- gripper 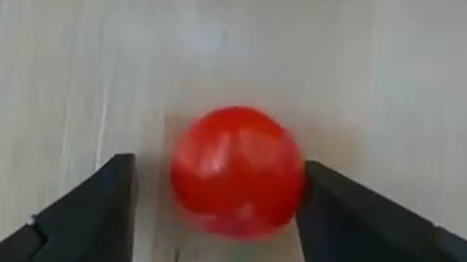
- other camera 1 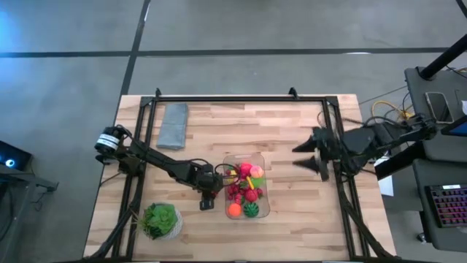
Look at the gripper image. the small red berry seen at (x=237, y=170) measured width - 2.4 centimeters
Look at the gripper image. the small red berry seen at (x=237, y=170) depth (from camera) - 9.2 centimeters
